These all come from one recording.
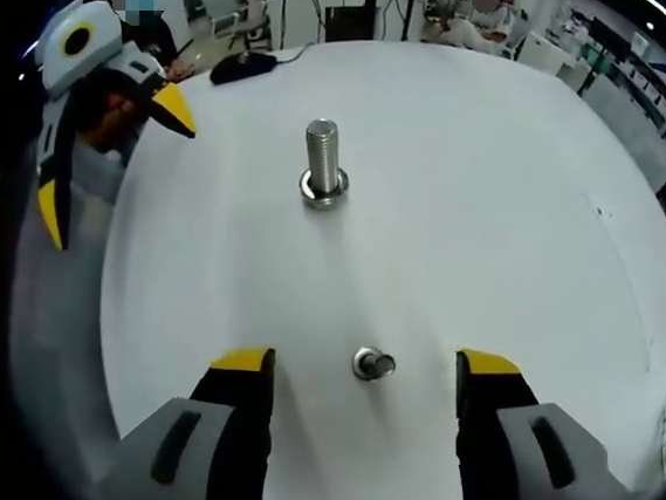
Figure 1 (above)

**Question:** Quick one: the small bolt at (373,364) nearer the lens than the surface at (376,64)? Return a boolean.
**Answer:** True

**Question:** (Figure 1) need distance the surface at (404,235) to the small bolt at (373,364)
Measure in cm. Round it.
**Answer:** About 9 centimeters, straight-line.

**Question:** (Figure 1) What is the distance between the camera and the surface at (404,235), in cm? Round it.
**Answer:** The camera is 18 centimeters from the surface at (404,235).

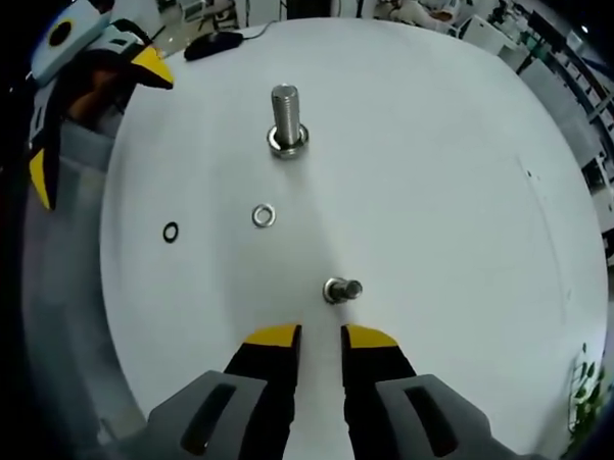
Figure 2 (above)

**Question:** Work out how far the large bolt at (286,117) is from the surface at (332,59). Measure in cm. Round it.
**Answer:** Estimated: 20 centimeters.

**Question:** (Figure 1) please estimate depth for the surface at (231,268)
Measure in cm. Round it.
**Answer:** Somewhere near 17 centimeters.

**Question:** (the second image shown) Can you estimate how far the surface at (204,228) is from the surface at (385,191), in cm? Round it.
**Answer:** Estimated: 16 centimeters.

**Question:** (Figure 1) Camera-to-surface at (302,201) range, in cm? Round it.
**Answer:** Roughly 19 centimeters.

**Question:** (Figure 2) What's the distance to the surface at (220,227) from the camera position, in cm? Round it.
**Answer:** Approximately 17 centimeters.

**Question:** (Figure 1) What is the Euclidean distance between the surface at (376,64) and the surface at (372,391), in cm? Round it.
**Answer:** The distance is about 42 centimeters.

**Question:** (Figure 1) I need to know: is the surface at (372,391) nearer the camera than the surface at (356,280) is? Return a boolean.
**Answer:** True

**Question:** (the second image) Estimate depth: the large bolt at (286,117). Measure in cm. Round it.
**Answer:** 14 centimeters, roughly.

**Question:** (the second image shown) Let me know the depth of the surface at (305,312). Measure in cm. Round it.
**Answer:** About 15 centimeters from the camera.

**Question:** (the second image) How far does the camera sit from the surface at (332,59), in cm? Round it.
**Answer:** 24 centimeters, roughly.

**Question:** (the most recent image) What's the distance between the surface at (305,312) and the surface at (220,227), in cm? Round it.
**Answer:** My estimate is 9 centimeters.

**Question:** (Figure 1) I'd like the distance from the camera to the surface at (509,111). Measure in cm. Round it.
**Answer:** 27 centimeters, roughly.

